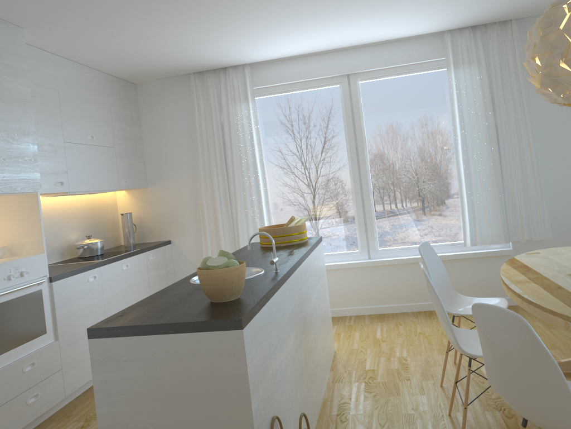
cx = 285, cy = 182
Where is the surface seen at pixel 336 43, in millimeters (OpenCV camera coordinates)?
(494, -1348, 4777)

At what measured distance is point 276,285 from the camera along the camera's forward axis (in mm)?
2282

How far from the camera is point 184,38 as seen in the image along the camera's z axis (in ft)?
13.5

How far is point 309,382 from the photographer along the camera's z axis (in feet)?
9.18

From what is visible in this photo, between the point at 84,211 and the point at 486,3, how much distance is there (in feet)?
13.6

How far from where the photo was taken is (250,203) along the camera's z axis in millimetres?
5151

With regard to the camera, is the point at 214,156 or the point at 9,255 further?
the point at 214,156

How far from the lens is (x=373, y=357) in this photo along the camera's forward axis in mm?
3807

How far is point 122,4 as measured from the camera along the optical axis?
10.7ft

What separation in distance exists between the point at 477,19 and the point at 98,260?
13.0 feet

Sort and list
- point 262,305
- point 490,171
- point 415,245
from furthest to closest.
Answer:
point 415,245
point 490,171
point 262,305

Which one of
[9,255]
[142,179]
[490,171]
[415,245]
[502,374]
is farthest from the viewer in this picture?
[142,179]

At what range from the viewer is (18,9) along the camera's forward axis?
3.15 meters

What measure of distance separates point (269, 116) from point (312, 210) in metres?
1.11

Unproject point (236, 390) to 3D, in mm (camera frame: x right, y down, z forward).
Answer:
(-173, 722, 1726)

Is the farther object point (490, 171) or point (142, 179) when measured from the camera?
point (142, 179)

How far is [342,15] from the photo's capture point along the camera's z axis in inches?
156

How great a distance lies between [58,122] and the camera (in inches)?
160

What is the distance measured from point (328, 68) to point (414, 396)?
3217 millimetres

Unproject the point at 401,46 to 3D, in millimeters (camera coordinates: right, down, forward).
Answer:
(1161, -1362, 4927)

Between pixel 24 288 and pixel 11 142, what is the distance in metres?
0.95

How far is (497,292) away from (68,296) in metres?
3.84
